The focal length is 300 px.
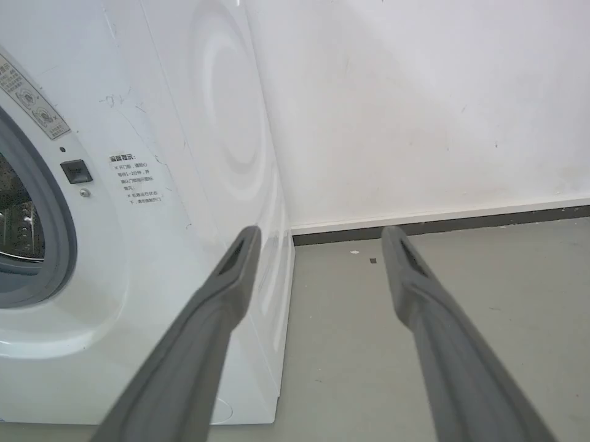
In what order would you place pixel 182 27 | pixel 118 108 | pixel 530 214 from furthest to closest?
pixel 530 214
pixel 182 27
pixel 118 108

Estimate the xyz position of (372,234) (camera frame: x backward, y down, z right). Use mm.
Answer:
(-891, 41, 233)

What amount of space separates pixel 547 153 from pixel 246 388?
0.895 metres

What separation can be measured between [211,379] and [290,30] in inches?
28.61

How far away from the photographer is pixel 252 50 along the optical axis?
64.8 cm

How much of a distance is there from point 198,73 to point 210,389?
1.187 feet

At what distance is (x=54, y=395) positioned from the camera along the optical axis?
19.56 inches

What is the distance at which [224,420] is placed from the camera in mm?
506

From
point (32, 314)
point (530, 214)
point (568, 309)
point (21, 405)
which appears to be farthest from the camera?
point (530, 214)

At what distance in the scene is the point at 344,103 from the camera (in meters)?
0.711

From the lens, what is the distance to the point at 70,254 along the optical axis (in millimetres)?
354

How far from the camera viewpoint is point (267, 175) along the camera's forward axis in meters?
0.657

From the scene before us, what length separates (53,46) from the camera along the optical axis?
22.0cm

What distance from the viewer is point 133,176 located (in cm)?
27.0

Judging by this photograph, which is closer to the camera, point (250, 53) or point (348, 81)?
point (250, 53)

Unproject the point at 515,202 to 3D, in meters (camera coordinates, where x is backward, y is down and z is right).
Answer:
(-0.806, -0.053, 0.623)

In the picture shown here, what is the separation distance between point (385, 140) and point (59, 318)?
2.358ft

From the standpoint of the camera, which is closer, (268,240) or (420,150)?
(268,240)

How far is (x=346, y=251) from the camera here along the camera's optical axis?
87.8cm

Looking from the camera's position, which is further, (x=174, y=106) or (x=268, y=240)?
(x=268, y=240)

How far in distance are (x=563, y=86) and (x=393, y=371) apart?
758 mm

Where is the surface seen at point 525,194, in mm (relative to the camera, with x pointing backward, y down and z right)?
(-793, -75, 644)

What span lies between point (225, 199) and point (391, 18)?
54.4 cm
